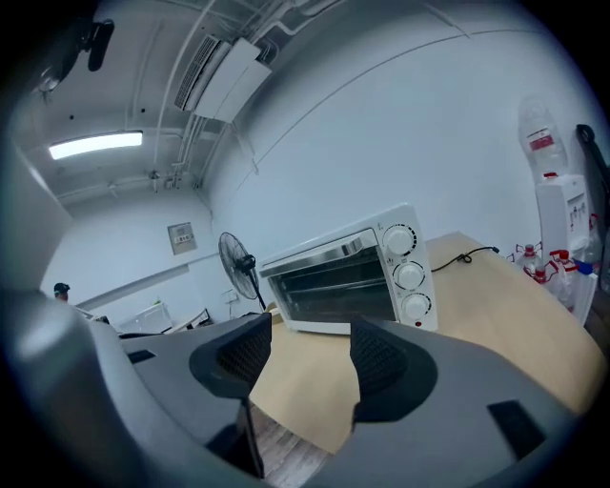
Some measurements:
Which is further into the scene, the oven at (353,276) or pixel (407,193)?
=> pixel (407,193)
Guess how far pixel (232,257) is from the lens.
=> 144.3 cm
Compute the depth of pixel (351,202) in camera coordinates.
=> 107.4 cm
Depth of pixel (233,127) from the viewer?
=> 152.7 cm
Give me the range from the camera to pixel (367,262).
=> 27.8 cm
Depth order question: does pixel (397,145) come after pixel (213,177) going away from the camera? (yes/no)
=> no
